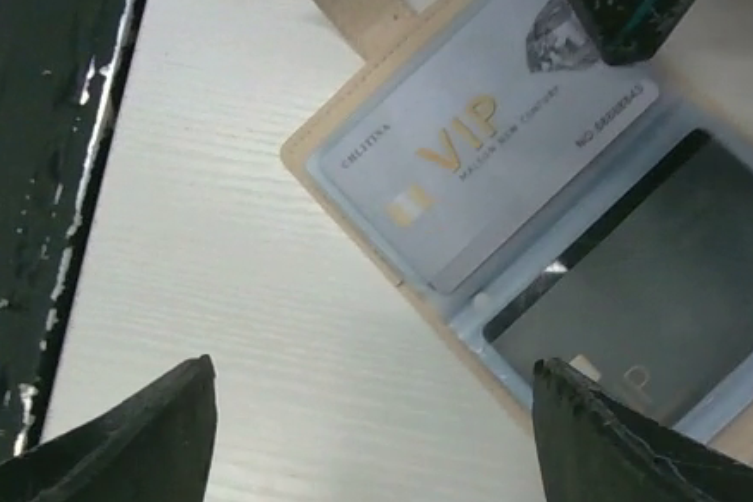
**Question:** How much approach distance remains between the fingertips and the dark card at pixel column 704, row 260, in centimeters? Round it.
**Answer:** ~5 cm.

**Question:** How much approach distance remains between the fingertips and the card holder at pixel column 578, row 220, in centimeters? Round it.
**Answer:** ~7 cm.

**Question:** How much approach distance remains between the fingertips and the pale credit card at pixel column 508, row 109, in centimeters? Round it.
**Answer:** ~9 cm.

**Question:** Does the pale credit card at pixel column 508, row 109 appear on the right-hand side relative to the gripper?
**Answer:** Yes.

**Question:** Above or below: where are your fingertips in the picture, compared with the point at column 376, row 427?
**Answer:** Above.

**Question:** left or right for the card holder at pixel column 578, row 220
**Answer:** Right.

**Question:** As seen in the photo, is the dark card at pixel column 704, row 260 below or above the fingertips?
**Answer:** Above.

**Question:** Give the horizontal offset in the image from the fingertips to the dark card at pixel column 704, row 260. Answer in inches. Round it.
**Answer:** Right 4 in.

